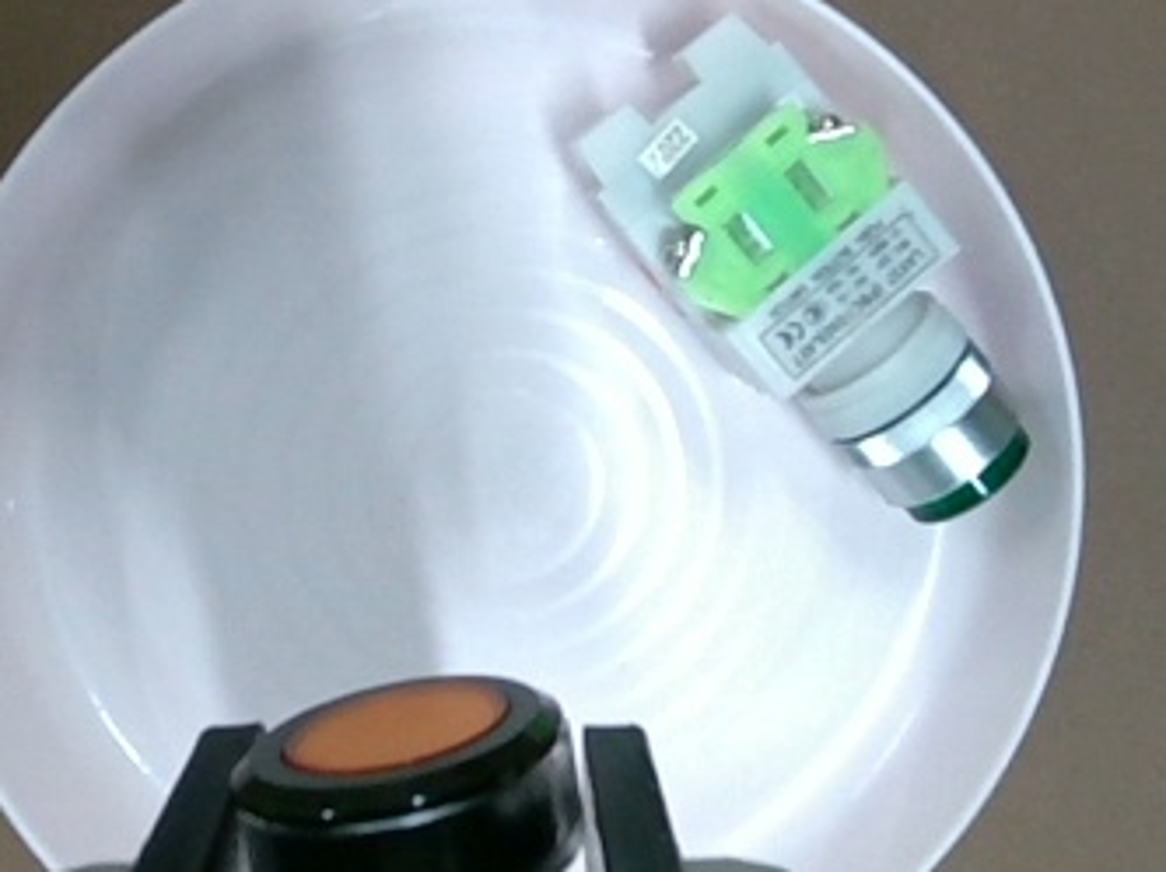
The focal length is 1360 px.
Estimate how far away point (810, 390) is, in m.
0.210
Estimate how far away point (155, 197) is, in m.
0.216
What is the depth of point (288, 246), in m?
0.220
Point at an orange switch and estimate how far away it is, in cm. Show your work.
Position in the image: (404, 733)
Endpoints: (285, 753), (507, 704)
Apparent size = √((507 - 285)² + (753 - 704)²) = 227 px
Actual size ≈ 2.3 cm
Distance = focal length · actual size / apparent size = 1360 · 2.3 / 227 = 13.8 cm
